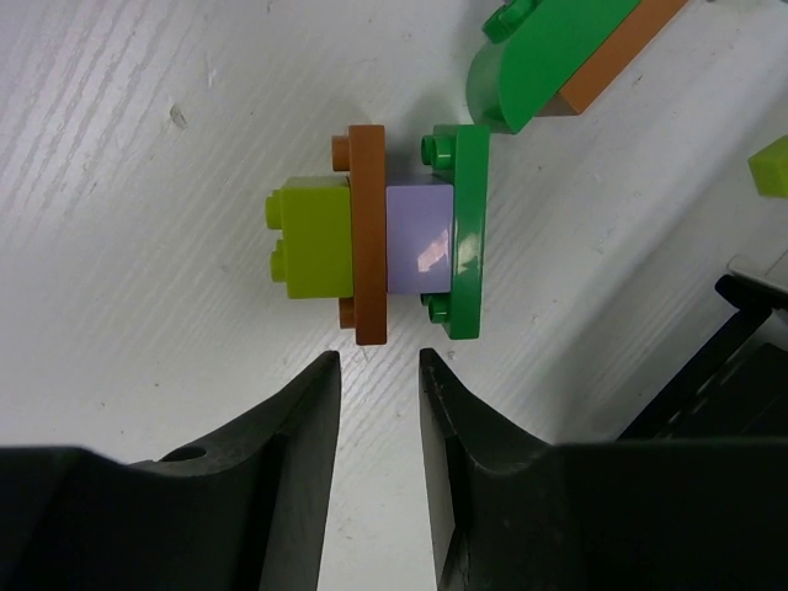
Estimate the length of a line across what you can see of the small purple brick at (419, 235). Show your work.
Real size ≈ 1.9 cm
Edges: (387, 235), (452, 235)
Size in the image = 452 - 387 = 65 px
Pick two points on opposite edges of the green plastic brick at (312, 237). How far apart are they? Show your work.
Real size ≈ 1.9 cm
Edges: (281, 238), (352, 236)
Size in the image = sqrt((352 - 281)^2 + (238 - 236)^2) = 71 px
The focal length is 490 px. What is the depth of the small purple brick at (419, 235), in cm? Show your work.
Depth = focal length * real size / size in the image = 490 * 1.9 / 65 = 14.3 cm
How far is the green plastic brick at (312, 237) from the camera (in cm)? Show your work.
Depth = focal length * real size / size in the image = 490 * 1.9 / 71 = 13.1 cm
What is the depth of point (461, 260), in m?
0.142
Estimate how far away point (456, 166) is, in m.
0.134
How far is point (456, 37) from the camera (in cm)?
15.1
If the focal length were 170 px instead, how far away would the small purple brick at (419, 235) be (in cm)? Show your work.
Depth = focal length * real size / size in the image = 170 * 1.9 / 65 = 5.0 cm
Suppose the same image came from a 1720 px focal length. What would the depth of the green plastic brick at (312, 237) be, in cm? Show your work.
Depth = focal length * real size / size in the image = 1720 * 1.9 / 71 = 46.0 cm
